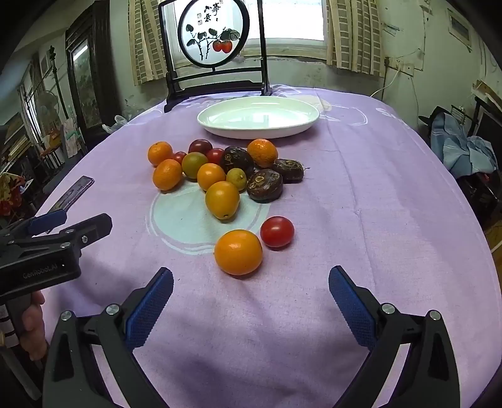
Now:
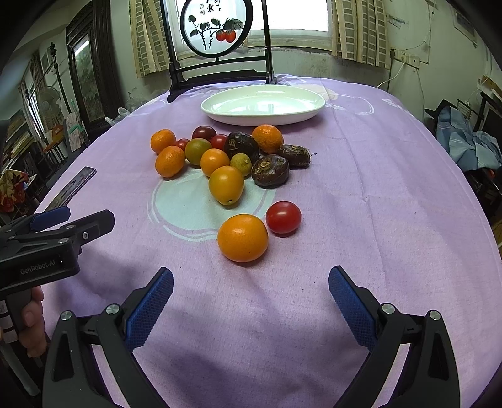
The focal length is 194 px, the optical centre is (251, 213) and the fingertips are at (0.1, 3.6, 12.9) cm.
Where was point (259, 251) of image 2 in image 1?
[254, 264]
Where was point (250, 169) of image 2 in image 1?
[245, 184]
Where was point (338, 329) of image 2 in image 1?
[330, 336]
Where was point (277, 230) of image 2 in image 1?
[271, 244]
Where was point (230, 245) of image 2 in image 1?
[227, 259]
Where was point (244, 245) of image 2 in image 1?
[240, 259]
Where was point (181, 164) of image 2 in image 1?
[178, 178]
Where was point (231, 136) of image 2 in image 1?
[227, 151]
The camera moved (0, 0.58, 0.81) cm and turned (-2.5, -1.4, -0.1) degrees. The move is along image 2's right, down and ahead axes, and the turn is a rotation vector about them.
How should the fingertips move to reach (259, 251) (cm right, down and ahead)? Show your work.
Match in image 1: (254, 264)
Lens distortion: small
Corrected for the turn = (254, 264) rotated by (2.5, 1.4, 0.1) degrees = (259, 255)
Shift in y = 255 - 251 = 4 px, too small to triangulate
Depth ≈ 14.0 cm
Right of the camera = (x - centre x) * depth / focal length = (259 - 251) * 14.0 / 194 = 0.6 cm
Down from the camera = (y - centre y) * depth / focal length = (251 - 213) * 14.0 / 194 = 2.7 cm
Offset = (right, down, depth) - fingertips = (0.6, 2.7, 14.0) - (0.1, 3.6, 12.9) = (0.5, -0.9, 1.1) cm
Between the fingers? maybe
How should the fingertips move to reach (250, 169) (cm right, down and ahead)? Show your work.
Match in image 1: (245, 184)
Lens distortion: small
Corrected for the turn = (245, 184) rotated by (2.5, 1.4, 0.1) degrees = (250, 175)
Shift in y = 175 - 169 = 6 px, too small to triangulate
Depth ≈ 22.4 cm
Right of the camera = (x - centre x) * depth / focal length = (250 - 251) * 22.4 / 194 = -0.1 cm
Down from the camera = (y - centre y) * depth / focal length = (169 - 213) * 22.4 / 194 = -5.1 cm
Offset = (right, down, depth) - fingertips = (-0.1, -5.1, 22.4) - (0.1, 3.6, 12.9) = (-0.2, -8.7, 9.5) cm
Between the fingers? no
